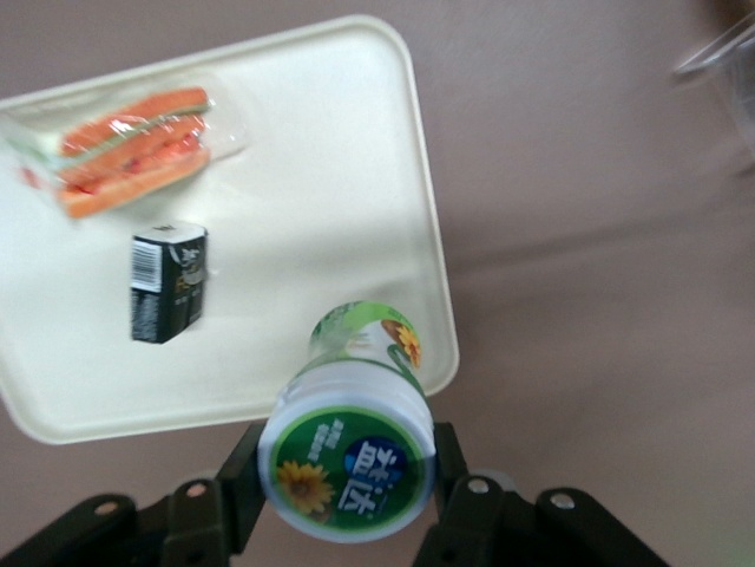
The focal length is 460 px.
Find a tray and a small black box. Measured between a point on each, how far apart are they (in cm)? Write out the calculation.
Tray: pixel (319, 217), depth ≈ 32.7 cm
Small black box: pixel (169, 253), depth ≈ 28.9 cm
Offset in the image plane ≈ 9.5 cm
Depth offset = 32.7 - 28.9 = 3.8 cm
Total distance = sqrt(offset in the image plane^2 + depth offset^2) = sqrt(9.5^2 + 3.8^2) = 10.2 cm
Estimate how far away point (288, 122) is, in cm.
30.9
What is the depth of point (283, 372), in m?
0.366
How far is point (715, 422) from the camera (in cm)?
35.5
